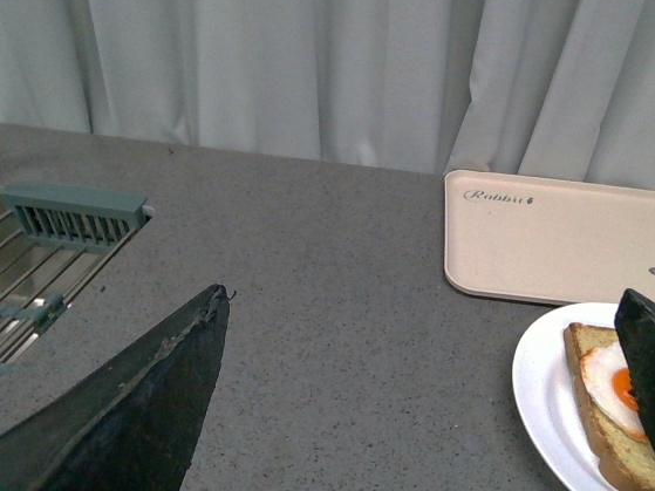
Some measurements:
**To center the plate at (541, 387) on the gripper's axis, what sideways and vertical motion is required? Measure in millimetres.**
Right by 127 millimetres, down by 245 millimetres.

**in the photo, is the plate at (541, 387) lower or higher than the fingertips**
Lower.

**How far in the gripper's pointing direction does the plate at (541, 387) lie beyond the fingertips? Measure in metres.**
About 0.181 metres.

